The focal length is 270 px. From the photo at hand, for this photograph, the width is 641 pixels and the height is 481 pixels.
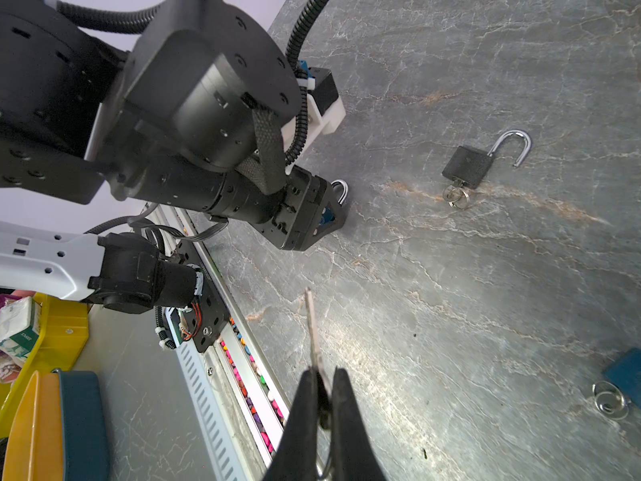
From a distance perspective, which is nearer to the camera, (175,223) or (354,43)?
(354,43)

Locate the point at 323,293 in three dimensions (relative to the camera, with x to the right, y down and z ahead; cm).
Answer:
(0.3, 5.6, 31.1)

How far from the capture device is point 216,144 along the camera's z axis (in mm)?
140

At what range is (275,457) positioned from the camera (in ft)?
0.204

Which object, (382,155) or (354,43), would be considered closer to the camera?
(382,155)

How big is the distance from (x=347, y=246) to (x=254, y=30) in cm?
20.8

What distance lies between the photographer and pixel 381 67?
13.52 inches

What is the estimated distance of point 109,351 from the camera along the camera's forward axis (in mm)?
555

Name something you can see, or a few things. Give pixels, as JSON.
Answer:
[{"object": "thin silver key", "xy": [311, 329]}, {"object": "key ring", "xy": [611, 401]}]

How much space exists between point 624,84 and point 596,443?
24.2 centimetres

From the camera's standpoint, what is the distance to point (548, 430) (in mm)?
185

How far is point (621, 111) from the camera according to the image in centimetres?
20.1

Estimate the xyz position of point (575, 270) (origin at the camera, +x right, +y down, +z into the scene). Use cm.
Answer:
(18.5, 2.0, 19.5)

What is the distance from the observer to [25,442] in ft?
1.642

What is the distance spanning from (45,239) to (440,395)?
404mm

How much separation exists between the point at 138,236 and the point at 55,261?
0.293 feet

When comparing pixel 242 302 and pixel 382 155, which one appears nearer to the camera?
pixel 382 155

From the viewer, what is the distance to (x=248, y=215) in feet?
0.735
